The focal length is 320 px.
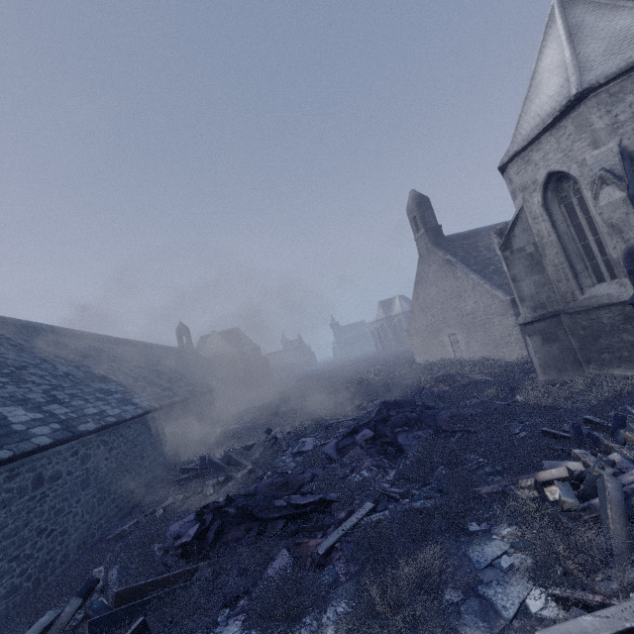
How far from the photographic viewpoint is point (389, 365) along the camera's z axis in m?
35.5

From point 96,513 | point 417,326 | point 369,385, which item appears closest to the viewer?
point 96,513

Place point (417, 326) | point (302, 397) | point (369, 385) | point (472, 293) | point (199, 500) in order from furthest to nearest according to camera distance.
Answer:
point (417, 326) > point (302, 397) > point (369, 385) > point (472, 293) > point (199, 500)

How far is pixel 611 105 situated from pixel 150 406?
17883mm

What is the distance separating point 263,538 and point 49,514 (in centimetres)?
562

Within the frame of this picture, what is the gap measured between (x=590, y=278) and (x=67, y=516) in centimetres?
1546

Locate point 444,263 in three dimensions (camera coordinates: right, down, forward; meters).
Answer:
(8.52, -3.61, 21.22)

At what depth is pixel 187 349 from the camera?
146ft

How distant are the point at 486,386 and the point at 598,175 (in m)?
7.55

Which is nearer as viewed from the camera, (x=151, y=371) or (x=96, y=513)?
(x=96, y=513)

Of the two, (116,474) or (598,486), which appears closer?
(598,486)

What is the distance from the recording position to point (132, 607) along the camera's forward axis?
14.0 feet

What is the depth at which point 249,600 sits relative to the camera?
175 inches

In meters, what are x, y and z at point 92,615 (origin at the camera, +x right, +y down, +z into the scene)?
(-3.05, 4.06, 4.30)

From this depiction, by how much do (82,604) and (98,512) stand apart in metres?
4.57

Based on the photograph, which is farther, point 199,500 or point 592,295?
point 592,295

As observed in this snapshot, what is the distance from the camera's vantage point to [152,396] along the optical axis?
15.1 metres

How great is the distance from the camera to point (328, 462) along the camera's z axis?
883 cm

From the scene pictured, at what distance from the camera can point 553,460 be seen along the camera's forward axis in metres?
5.51

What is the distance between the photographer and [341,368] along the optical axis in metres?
57.0

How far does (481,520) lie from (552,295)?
8322 mm

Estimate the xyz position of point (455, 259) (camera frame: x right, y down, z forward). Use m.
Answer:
(8.92, -3.74, 20.45)

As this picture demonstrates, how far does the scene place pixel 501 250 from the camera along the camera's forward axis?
10602 millimetres
